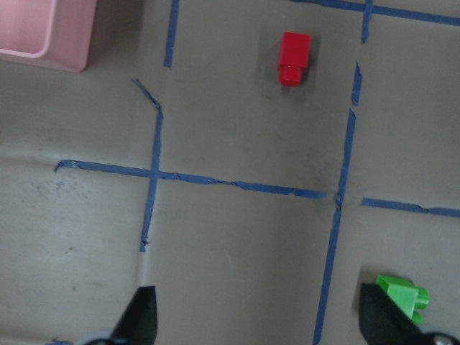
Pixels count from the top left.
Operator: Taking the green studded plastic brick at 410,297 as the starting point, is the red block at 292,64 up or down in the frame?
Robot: Up.
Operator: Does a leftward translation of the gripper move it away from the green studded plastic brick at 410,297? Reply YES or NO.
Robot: YES.
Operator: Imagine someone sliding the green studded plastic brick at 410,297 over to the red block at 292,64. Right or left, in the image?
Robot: Left.
